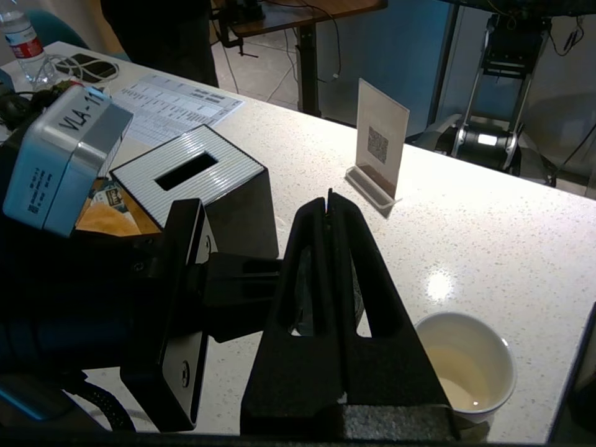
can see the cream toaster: NO
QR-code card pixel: column 381, row 145
